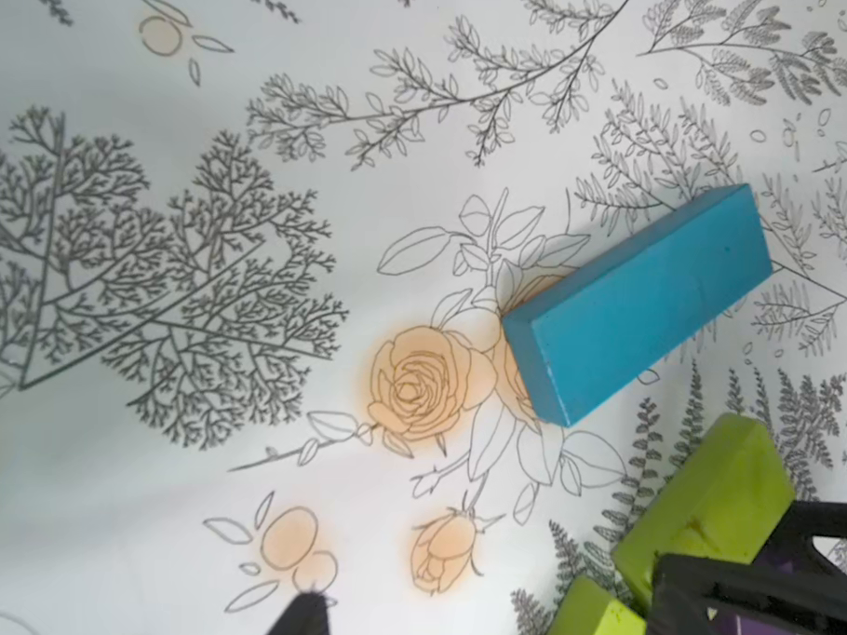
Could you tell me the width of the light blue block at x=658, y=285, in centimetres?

approximately 3.1 cm

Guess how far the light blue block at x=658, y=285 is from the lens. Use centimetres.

approximately 17.2 cm

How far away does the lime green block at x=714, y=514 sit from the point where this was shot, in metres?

approximately 0.182 m

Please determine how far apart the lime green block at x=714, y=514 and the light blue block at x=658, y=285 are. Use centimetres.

approximately 6.6 cm

